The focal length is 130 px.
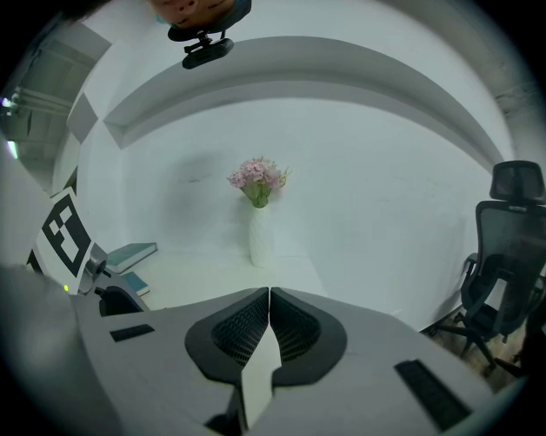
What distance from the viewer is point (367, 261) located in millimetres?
411

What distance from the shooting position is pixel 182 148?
1.375ft

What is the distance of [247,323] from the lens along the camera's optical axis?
0.072 meters

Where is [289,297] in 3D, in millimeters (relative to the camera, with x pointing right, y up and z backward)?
(12, -56, -83)

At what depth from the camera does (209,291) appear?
27.0 cm

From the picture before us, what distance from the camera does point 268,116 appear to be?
379 mm

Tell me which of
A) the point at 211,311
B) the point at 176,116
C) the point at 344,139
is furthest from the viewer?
the point at 176,116

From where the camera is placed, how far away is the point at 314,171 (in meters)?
0.391

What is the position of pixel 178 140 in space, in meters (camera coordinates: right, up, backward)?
(-0.374, 0.312, -0.417)

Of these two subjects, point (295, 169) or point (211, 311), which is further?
point (295, 169)

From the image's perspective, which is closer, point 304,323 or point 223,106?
point 304,323

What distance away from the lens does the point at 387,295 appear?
419mm

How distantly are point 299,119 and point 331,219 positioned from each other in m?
0.346

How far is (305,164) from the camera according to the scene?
15.38 inches

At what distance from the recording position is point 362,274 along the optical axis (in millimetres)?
419

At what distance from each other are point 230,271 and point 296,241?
0.747 ft

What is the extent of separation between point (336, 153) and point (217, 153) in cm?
39.6

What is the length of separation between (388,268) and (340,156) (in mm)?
470

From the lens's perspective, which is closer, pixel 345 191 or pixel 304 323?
pixel 304 323

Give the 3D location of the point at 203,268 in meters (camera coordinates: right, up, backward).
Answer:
(-0.218, -0.157, -0.365)

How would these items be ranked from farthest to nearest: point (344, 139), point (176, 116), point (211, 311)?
point (176, 116) → point (344, 139) → point (211, 311)

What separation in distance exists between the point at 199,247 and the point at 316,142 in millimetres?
557

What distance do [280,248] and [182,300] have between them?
1.040 feet
